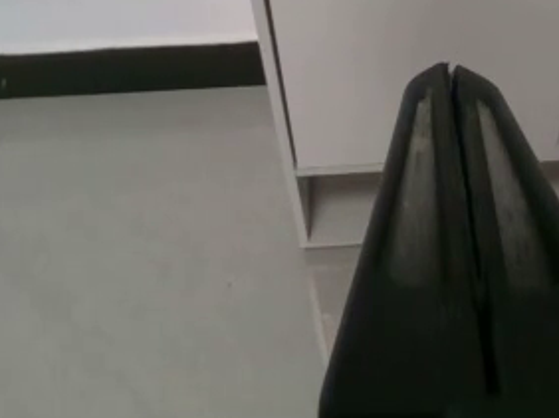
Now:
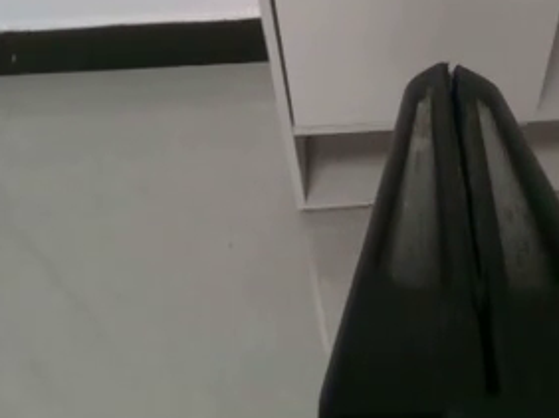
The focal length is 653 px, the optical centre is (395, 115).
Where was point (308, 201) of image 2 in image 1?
[311, 239]
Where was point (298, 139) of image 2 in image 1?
[300, 179]
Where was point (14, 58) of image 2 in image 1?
[6, 82]
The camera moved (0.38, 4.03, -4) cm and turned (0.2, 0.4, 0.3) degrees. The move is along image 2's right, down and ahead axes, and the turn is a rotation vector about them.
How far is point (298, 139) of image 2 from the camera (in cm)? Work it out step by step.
Same point in image 1: (300, 179)
Lens distortion: small
Without the rotation = (300, 179) rotated by (-0.2, -0.4, -0.3) degrees = (296, 182)
Shift in y = 182 - 139 = 43 px
Pixels from centre = 182 - 115 = 67 px
Depth = (focal length · move down - pixels from centre · move ahead) / shift = (653 · 4.03 - 67 · (-4)) / 43 = (2631.59 - (-268)) / 43 = 2899.59 / 43 = 67.4 cm
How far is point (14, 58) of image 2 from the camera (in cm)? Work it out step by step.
Same point in image 1: (6, 82)
Lens distortion: small
Without the rotation = (6, 82) rotated by (-0.2, -0.4, -0.3) degrees = (0, 86)
Shift in y = 86 - 58 = 28 px
Pixels from centre = 86 - 115 = -29 px
Depth = (focal length · move down - pixels from centre · move ahead) / shift = (653 · 4.03 - (-29) · (-4)) / 28 = (2631.59 - 116) / 28 = 2515.59 / 28 = 89.8 cm
